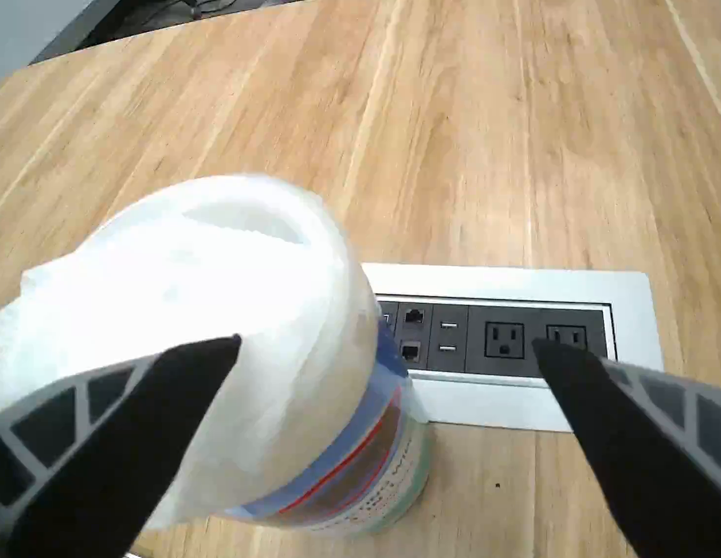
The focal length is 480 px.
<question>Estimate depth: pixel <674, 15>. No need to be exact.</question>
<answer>The depth is 49 cm.</answer>
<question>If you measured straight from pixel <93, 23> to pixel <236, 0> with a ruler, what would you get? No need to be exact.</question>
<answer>My estimate is 74 cm.</answer>
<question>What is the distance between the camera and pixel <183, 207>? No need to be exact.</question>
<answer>The camera is 16 cm from pixel <183, 207>.</answer>
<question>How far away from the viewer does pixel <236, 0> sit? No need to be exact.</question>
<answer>It's 237 cm away.</answer>
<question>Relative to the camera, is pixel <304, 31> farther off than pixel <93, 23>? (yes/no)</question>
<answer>no</answer>
